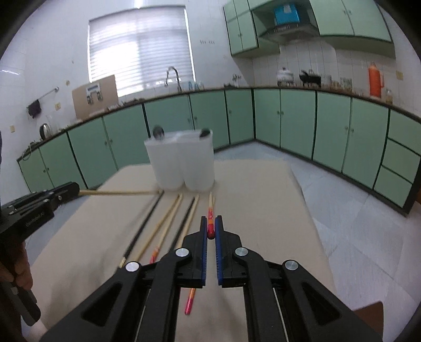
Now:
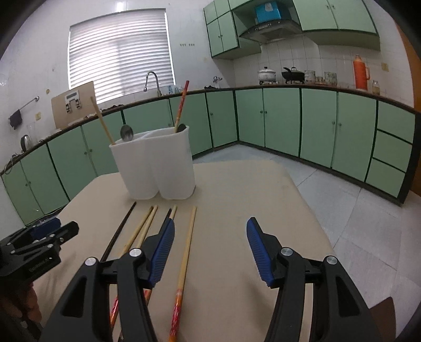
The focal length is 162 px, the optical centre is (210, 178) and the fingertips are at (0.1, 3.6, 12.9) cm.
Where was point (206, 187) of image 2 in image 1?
[224, 182]
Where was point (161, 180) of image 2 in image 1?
[187, 174]
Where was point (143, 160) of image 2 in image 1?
[173, 157]
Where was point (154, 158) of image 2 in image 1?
[183, 156]
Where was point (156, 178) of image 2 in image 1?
[183, 173]
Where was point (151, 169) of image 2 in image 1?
[180, 166]
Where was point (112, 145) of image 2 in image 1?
[146, 143]
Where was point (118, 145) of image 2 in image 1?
[152, 144]
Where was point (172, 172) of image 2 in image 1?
[197, 169]
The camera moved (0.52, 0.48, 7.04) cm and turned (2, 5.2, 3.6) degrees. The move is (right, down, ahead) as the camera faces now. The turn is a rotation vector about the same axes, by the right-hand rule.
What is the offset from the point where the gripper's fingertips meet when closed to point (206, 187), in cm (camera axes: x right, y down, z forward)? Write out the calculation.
Match in image 1: (224, 182)
Lens distortion: small
Corrected for the turn = (224, 182) rotated by (-2, -5.2, -3.6) degrees = (210, 187)
Parallax in x = 210 - 206 = 4 px, too small to triangulate
Depth by eye ≈ 32.0 cm
Right of the camera = (x - centre x) × depth / focal length = (206 - 210) × 32.0 / 162 = -0.8 cm
Down from the camera = (y - centre y) × depth / focal length = (187 - 178) × 32.0 / 162 = 1.8 cm
Offset = (right, down, depth) - fingertips = (-0.8, 1.8, 32.0) - (0.1, 3.6, 12.9) = (-0.9, -1.8, 19.1) cm
Would closing now pinch that exact spot? no
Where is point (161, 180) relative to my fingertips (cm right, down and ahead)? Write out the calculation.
Match in image 1: (187, 174)
Lens distortion: too large to triangulate
Depth by eye ≈ 27.6 cm
Right of the camera ≈ -8.7 cm
Down from the camera ≈ 0.2 cm
Offset = (right, down, depth) - fingertips = (-8.7, 0.2, 27.6) - (0.1, 3.6, 12.9) = (-8.8, -3.4, 14.7) cm
Would closing now pinch that exact spot? no
